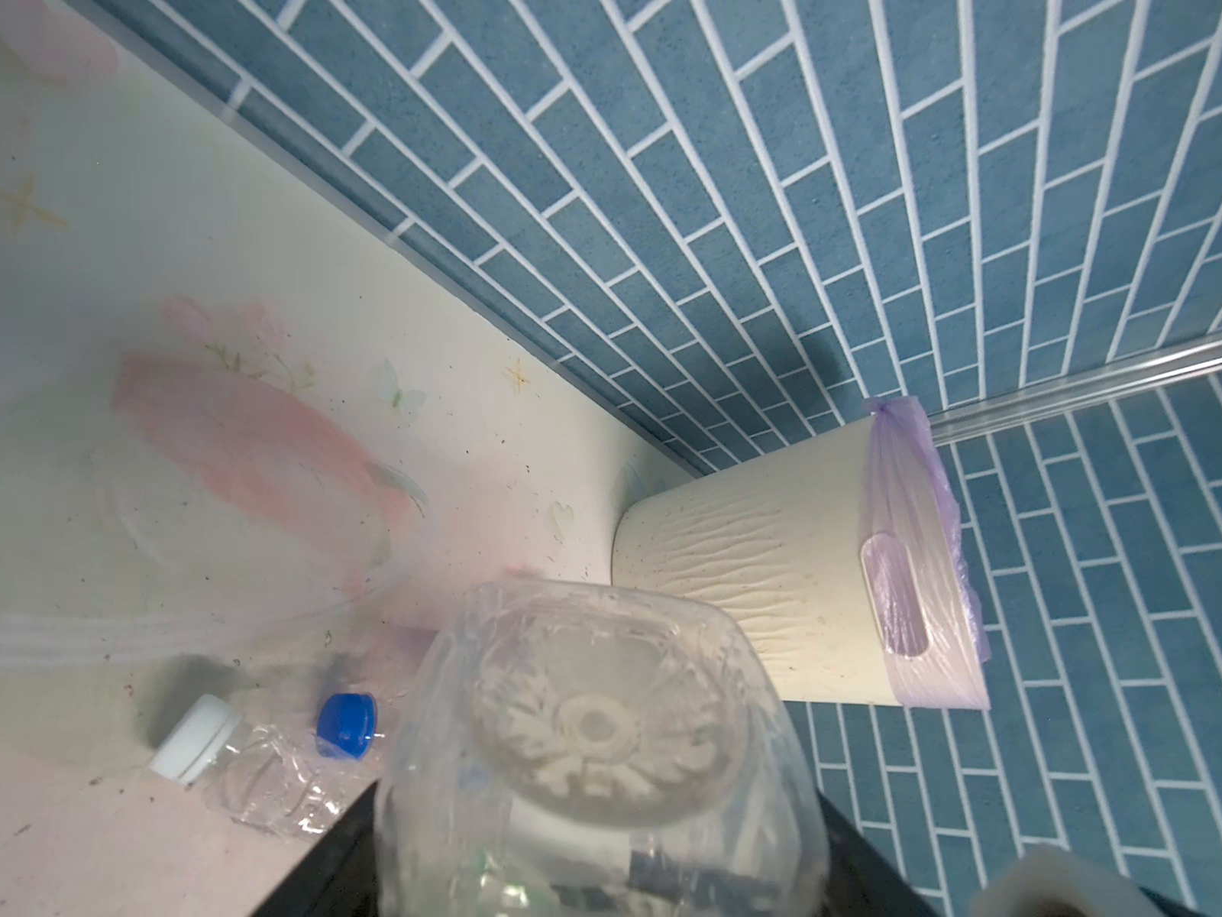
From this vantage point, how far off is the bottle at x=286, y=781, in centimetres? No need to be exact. Approximately 27 centimetres.
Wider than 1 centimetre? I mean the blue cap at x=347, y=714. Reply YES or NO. YES.
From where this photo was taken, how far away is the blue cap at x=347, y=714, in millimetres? Approximately 267 millimetres.
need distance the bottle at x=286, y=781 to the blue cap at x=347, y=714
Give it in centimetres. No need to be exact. Approximately 5 centimetres.
